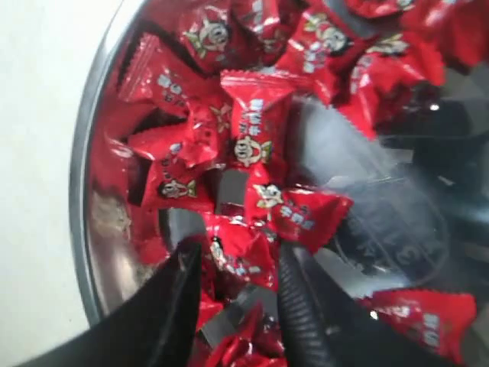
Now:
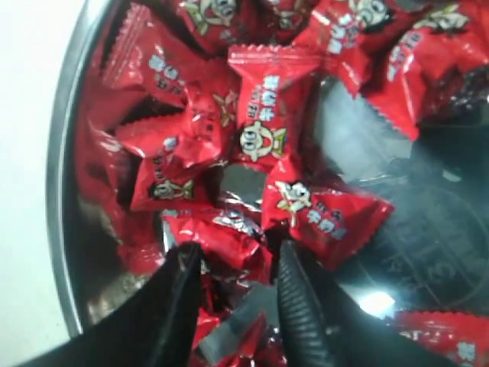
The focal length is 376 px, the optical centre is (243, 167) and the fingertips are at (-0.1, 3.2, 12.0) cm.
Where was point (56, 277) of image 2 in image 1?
[76, 271]
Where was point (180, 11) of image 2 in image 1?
[183, 40]
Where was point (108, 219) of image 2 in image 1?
[121, 217]
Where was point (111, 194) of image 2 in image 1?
[123, 195]
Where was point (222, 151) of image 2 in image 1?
[219, 154]
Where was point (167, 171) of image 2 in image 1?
[173, 172]
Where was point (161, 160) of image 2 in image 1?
[168, 163]
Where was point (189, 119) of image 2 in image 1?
[191, 127]
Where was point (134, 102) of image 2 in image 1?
[144, 113]
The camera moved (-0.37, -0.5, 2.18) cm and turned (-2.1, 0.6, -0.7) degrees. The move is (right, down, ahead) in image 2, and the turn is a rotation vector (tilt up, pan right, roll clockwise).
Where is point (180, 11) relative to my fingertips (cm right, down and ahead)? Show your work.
Match in image 1: (183, 40)
Lens distortion: small
With the camera's turn undone = (183, 40) rotated by (2.1, -0.6, 0.7) degrees = (180, 23)
Parallax in y = 23 - 11 = 12 px
Pixels from centre = 23 - 167 = -144 px
Depth = (focal length × move down - pixels from centre × move ahead) / parallax = (376 × (-0.5) - (-144) × 2.18) / 12 = (-188 - (-313.92)) / 12 = 125.92 / 12 = 10.5 cm
Right of the camera = (x - centre x) × depth / focal length = (180 - 243) × 10.5 / 376 = -1.8 cm
Down from the camera = (y - centre y) × depth / focal length = (11 - 167) × 10.5 / 376 = -4.4 cm
Offset = (right, down, depth) - fingertips = (-1.8, -4.4, 10.5) - (-0.1, 3.2, 12.0) = (-1.7, -7.6, -1.5) cm
Between the fingers? no
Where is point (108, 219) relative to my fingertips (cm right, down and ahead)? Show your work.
Match in image 1: (121, 217)
Lens distortion: small
With the camera's turn undone = (121, 217) rotated by (2.1, -0.6, 0.7) degrees = (117, 202)
Parallax in y = 202 - 219 = -17 px
Pixels from centre = 202 - 167 = 35 px
Depth = (focal length × move down - pixels from centre × move ahead) / parallax = (376 × (-0.5) - 35 × 2.18) / (-17) = (-188 - 76.3) / (-17) = -264.3 / (-17) = 15.5 cm
Right of the camera = (x - centre x) × depth / focal length = (108 - 243) × 15.5 / 376 = -5.6 cm
Down from the camera = (y - centre y) × depth / focal length = (219 - 167) × 15.5 / 376 = 2.1 cm
Offset = (right, down, depth) - fingertips = (-5.6, 2.1, 15.5) - (-0.1, 3.2, 12.0) = (-5.5, -1.1, 3.5) cm
Between the fingers? no
